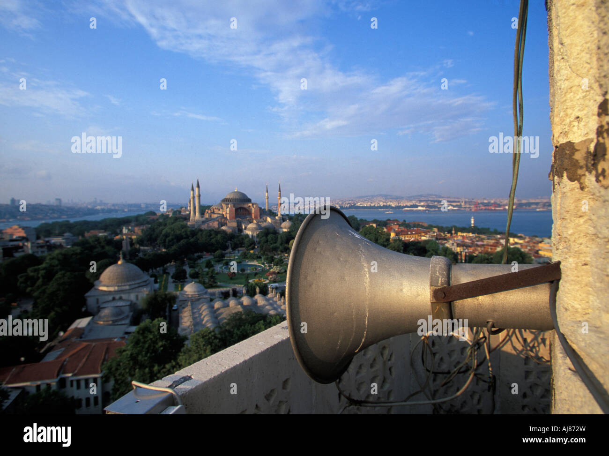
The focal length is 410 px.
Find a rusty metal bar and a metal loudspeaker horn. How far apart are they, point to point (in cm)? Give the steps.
Rusty metal bar: pixel (499, 283), depth ≈ 86.2 cm
Metal loudspeaker horn: pixel (382, 294), depth ≈ 98.9 cm
Difference across the image ≈ 22.3 cm
Depth difference = 98.9 − 86.2 = 12.7 cm
Distance = √(difference across the image² + depth difference²) = √(22.3² + 12.7²) = 25.7 cm
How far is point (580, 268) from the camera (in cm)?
75.7
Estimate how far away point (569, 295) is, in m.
0.782
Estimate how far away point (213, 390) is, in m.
1.174
